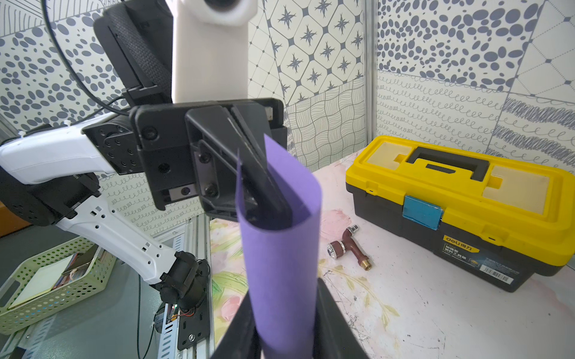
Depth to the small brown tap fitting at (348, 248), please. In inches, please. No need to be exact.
Approx. 20 in.
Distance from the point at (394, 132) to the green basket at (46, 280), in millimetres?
Approx. 1278 mm.
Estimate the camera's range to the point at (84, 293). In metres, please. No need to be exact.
Approx. 0.60 m.
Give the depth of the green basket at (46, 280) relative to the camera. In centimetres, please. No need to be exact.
Approx. 65 cm.
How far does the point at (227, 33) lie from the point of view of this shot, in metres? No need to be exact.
Approx. 0.12 m.
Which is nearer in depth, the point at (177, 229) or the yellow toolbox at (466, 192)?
The yellow toolbox at (466, 192).
